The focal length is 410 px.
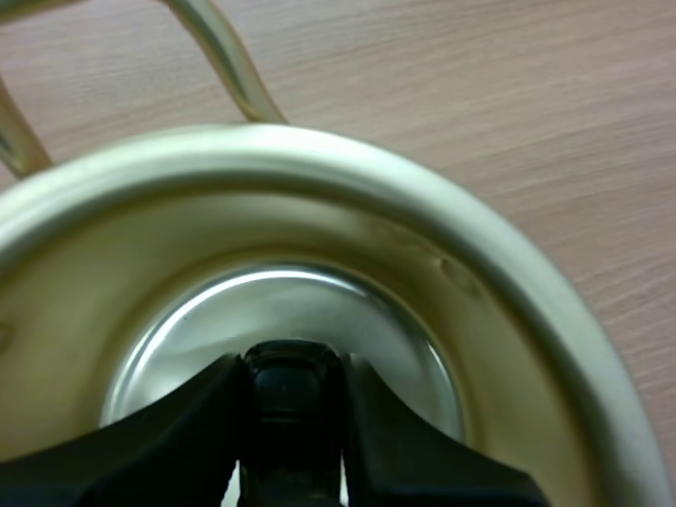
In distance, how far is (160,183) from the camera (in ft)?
0.285

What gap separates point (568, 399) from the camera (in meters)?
0.080

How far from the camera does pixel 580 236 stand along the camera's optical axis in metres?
0.144

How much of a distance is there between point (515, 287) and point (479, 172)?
0.078m

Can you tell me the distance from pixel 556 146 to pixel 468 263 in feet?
0.303

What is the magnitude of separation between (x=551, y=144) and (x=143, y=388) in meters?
0.169

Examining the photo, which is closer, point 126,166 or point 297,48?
point 126,166

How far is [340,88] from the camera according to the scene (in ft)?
0.501

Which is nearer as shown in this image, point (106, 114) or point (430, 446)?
point (430, 446)

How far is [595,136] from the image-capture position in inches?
5.79

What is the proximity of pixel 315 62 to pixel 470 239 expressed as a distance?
0.107m

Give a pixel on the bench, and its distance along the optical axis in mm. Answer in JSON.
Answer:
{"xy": [496, 95], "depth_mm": 150}

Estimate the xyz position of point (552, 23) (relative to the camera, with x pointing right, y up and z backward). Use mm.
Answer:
(79, 87, -151)

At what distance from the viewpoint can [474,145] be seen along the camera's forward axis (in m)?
0.149

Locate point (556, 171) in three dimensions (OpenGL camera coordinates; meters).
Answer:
(0.078, 0.031, -0.147)

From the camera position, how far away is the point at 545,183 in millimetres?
147

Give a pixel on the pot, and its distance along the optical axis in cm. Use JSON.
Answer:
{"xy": [507, 269], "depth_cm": 8.0}

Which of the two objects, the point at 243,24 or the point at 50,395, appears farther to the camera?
the point at 243,24

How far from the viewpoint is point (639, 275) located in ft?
0.467
